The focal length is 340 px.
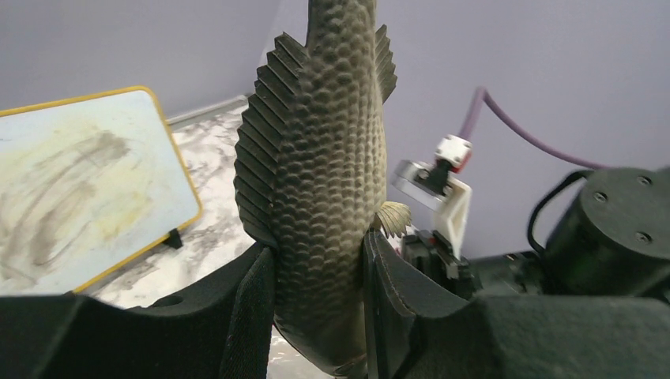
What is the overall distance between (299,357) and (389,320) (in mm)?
470

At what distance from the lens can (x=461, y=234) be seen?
0.752ft

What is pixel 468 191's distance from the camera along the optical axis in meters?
0.227

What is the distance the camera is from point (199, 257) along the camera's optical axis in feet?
1.723

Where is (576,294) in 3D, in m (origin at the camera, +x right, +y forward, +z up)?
(0.147, 0.208, -0.062)

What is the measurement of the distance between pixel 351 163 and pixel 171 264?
47.3 centimetres

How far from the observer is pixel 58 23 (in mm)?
430

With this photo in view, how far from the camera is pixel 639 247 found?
0.161 m

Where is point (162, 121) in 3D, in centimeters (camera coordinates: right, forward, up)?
(-25.7, 49.8, 10.6)

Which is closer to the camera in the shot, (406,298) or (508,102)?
(406,298)

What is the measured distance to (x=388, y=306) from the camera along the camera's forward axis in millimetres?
71

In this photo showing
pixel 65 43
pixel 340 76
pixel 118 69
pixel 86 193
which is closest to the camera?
pixel 340 76

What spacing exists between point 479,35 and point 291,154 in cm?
65.9

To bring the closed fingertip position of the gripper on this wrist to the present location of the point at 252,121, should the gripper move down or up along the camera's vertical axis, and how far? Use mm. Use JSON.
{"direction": "up", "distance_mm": 42}

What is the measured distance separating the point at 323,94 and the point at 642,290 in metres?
0.205

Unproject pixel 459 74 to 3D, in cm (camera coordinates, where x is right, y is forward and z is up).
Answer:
(24.2, 68.0, 23.8)

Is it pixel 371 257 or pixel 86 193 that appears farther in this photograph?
pixel 86 193

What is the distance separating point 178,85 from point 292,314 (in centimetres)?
68.5

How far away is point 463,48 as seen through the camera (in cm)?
65.7

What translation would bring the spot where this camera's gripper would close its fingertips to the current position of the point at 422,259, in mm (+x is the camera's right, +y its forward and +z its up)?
(63, 76, -25)

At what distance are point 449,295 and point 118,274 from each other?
1.655 feet

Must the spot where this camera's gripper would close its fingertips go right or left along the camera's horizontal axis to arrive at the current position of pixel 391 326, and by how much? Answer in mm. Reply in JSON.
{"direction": "right", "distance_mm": 18}

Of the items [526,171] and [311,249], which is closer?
[311,249]

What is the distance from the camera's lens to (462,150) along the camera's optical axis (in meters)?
0.221

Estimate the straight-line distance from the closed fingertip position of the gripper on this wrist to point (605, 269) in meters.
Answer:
0.153

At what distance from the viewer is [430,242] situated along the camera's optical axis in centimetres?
23.8

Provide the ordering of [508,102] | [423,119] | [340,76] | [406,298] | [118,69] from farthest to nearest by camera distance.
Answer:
[423,119], [508,102], [118,69], [340,76], [406,298]
